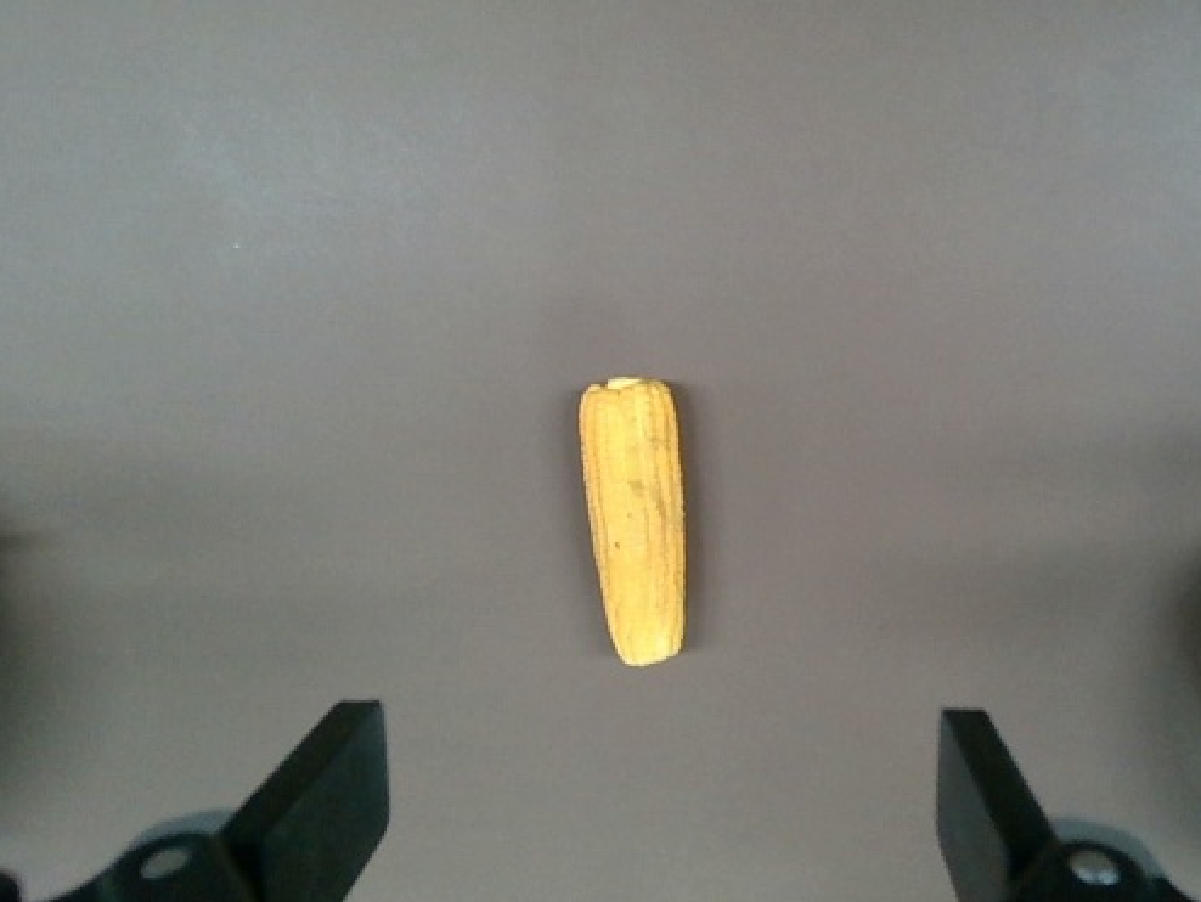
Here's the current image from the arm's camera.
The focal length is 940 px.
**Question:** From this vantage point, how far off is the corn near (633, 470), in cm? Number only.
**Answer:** 48.4

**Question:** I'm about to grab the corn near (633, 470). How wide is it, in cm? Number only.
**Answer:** 4.7

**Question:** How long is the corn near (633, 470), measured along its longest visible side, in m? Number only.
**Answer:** 0.154

